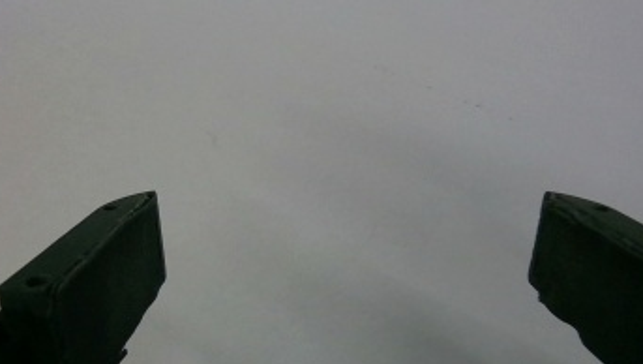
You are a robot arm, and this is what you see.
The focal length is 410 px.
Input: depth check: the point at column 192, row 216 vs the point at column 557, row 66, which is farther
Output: the point at column 557, row 66
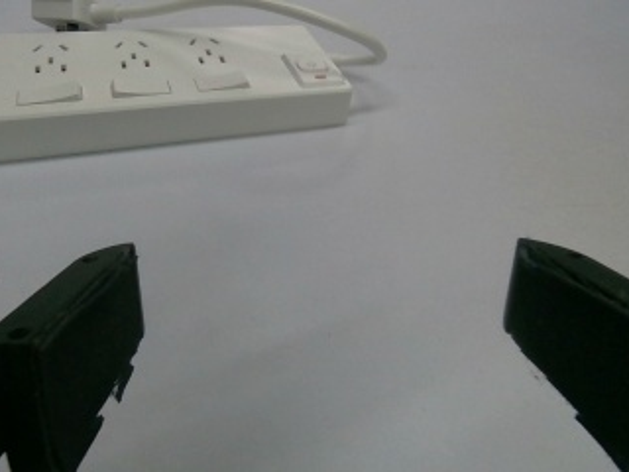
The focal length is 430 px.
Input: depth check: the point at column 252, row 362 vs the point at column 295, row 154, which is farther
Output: the point at column 295, row 154
